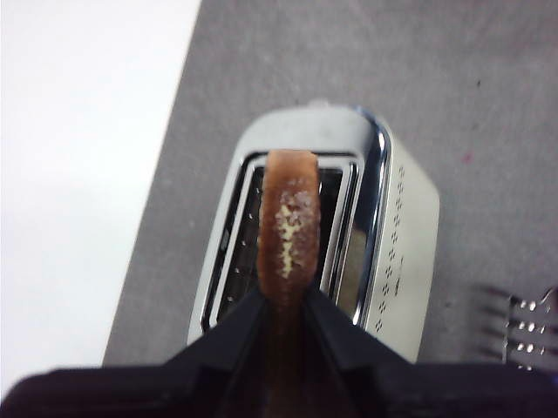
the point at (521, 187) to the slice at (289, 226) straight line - 37.6 cm
